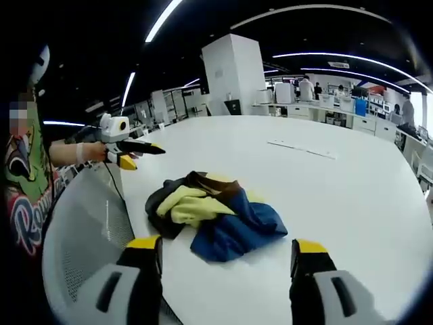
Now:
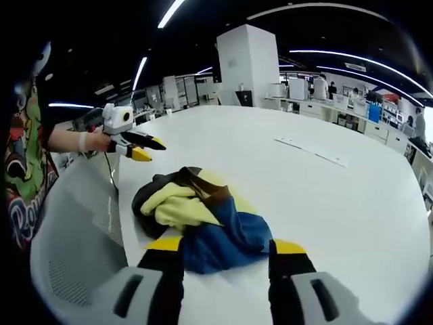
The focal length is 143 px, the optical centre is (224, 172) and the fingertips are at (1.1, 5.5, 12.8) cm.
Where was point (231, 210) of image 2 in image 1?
[243, 200]
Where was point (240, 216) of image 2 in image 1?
[251, 204]
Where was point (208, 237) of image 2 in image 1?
[226, 227]
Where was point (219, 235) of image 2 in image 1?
[236, 223]
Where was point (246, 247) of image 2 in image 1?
[262, 228]
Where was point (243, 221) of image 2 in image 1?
[254, 208]
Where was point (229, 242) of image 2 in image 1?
[246, 227]
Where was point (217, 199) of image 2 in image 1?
[229, 192]
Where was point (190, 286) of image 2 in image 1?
[211, 274]
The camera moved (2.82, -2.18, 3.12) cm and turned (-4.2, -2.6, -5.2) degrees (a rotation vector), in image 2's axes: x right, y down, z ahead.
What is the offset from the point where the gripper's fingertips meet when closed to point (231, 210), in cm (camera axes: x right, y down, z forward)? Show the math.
Match in image 1: (243, 200)
Lens distortion: small
Without the rotation = (243, 200) rotated by (4.2, 2.6, 5.2) degrees = (247, 191)
Disparity in y = 191 − 210 = -19 px
Pixels from centre = 191 − 172 = 19 px
Depth = (focal length × move down − pixels from centre × move ahead) / disparity = (143 × (-2.18) − 19 × 3.12) / (-19) = (-311.74 − 59.28) / (-19) = -371.02 / (-19) = 19.5 cm
Right of the camera = (x − centre x) × depth / focal length = (231 − 224) × 19.5 / 143 = 1.0 cm
Down from the camera = (y − centre y) × depth / focal length = (210 − 172) × 19.5 / 143 = 5.2 cm
From the fingertips = (right, down, depth) − fingertips = (1.0, 5.2, 19.5) − (1.1, 5.5, 12.8) = (-0.1, -0.3, 6.7) cm
Would the fingertips close on that exact spot? no
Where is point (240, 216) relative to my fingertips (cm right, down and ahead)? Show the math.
Match in image 1: (251, 204)
Lens distortion: small
Without the rotation = (251, 204) rotated by (4.2, 2.6, 5.2) degrees = (255, 196)
Disparity in y = 196 − 216 = -20 px
Pixels from centre = 196 − 172 = 24 px
Depth = (focal length × move down − pixels from centre × move ahead) / disparity = (143 × (-2.18) − 24 × 3.12) / (-20) = (-311.74 − 74.88) / (-20) = -386.62 / (-20) = 19.3 cm
Right of the camera = (x − centre x) × depth / focal length = (240 − 224) × 19.3 / 143 = 2.2 cm
Down from the camera = (y − centre y) × depth / focal length = (216 − 172) × 19.3 / 143 = 5.9 cm
From the fingertips = (right, down, depth) − fingertips = (2.2, 5.9, 19.3) − (1.1, 5.5, 12.8) = (1.1, 0.4, 6.5) cm
Would the fingertips close on that exact spot? no
